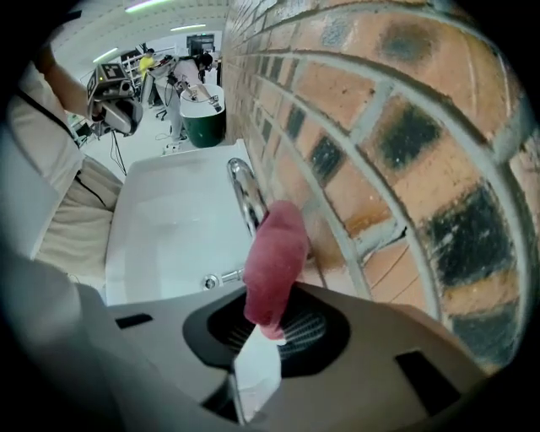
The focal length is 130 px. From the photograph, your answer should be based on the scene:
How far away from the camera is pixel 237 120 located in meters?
0.58

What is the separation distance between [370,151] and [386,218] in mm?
49

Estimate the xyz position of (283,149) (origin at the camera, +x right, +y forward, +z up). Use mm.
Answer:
(22, 197, 107)

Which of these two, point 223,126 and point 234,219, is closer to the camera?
point 234,219

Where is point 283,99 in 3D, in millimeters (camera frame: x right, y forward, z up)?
(21, 159, 181)

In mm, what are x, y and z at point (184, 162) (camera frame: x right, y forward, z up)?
(-345, 439, 210)

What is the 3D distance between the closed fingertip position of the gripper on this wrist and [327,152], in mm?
132

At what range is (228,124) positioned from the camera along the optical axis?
44.45 inches

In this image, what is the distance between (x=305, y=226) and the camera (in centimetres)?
17.6

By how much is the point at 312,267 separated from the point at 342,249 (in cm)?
7.2

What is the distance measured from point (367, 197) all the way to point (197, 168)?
1.753 feet

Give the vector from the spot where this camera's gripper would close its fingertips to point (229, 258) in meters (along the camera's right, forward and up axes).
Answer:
(-0.103, 0.219, -0.067)

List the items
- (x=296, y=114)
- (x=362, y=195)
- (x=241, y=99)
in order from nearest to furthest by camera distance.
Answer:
(x=362, y=195) < (x=296, y=114) < (x=241, y=99)

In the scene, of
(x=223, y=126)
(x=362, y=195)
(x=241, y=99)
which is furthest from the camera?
(x=223, y=126)

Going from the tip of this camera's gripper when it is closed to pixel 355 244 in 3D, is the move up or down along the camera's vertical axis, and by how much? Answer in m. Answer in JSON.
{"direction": "up", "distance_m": 0.026}

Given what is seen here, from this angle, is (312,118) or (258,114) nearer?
(312,118)

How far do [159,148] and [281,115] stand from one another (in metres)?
2.25

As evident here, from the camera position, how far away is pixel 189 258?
0.32 metres

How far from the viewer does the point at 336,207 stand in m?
0.12

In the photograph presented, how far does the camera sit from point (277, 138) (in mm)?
208

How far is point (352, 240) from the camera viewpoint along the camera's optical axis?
0.341 ft

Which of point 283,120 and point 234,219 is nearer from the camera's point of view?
point 283,120

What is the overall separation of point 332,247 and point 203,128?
6.035ft

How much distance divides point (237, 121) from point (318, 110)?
0.66m

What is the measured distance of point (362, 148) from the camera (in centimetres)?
7.9

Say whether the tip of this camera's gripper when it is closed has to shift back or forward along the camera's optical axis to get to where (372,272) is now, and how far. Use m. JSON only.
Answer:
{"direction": "back", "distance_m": 0.022}

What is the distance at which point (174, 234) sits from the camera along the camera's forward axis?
33.9 centimetres
